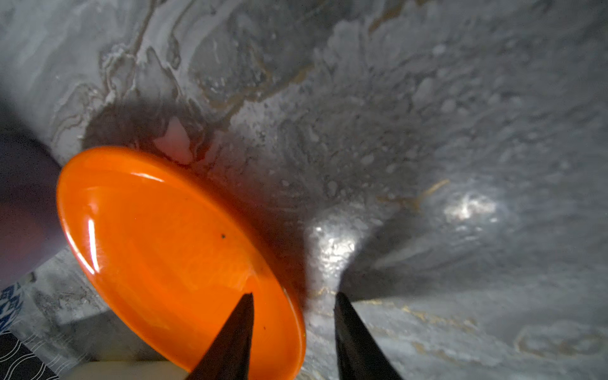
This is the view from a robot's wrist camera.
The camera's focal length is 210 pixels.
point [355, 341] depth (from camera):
2.6 in
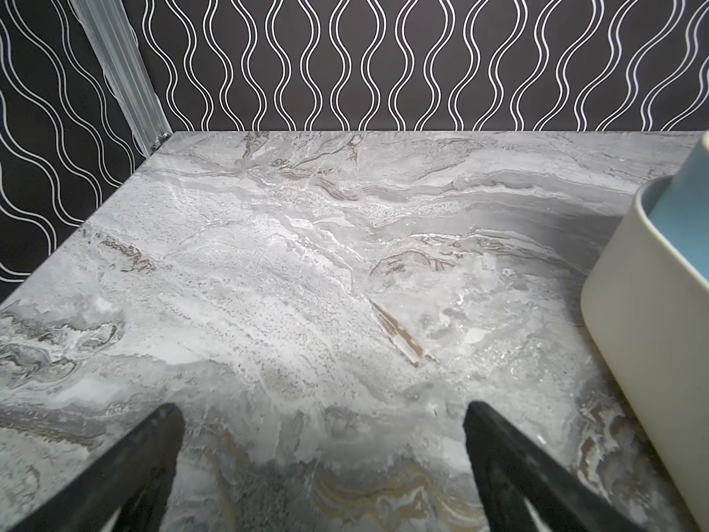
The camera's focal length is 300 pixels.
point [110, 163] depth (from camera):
14.4 in
